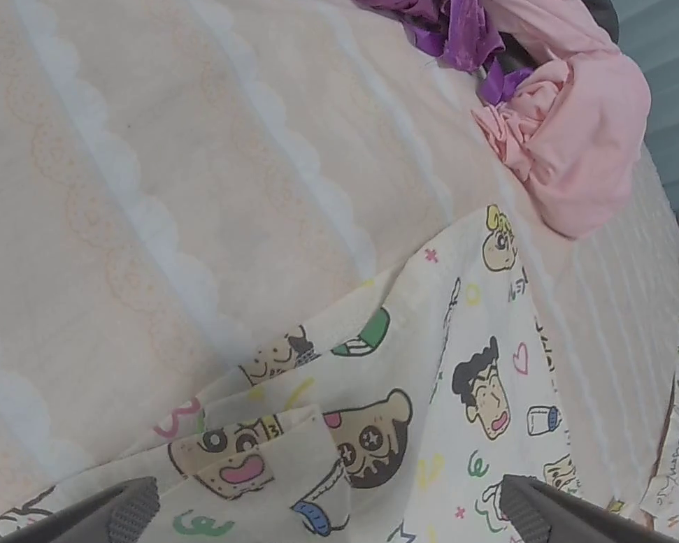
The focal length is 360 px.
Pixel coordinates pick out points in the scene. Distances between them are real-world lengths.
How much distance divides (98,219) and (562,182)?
0.307m

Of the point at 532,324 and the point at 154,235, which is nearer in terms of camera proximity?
the point at 154,235

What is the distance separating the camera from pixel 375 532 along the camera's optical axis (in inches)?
5.12

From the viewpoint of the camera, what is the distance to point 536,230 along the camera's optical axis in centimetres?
28.5

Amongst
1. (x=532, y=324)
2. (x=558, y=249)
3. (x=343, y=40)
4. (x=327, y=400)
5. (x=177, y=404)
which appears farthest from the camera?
(x=558, y=249)

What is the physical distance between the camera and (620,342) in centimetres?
37.8

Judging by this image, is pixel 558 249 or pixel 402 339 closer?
pixel 402 339

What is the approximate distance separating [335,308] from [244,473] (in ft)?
0.273

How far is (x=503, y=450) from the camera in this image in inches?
8.19

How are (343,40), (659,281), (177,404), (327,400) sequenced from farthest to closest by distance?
(659,281)
(343,40)
(327,400)
(177,404)

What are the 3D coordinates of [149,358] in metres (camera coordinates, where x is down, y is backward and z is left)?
(0.031, -0.121, 0.070)

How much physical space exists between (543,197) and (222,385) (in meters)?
0.280

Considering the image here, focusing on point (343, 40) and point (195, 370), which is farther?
point (343, 40)

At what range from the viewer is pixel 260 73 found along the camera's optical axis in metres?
0.169

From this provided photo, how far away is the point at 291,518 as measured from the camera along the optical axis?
0.113 meters

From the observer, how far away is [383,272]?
18.5cm

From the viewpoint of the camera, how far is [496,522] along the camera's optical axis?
0.199 m

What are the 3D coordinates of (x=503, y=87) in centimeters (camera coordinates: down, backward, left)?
(-15.3, -27.0, -13.5)

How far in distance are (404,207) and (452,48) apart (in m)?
0.152

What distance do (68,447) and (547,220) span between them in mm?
356

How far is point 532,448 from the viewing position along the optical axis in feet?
0.741

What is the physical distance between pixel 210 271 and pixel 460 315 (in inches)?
5.21

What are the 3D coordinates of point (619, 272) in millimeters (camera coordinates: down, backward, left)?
(-7, -416, -373)
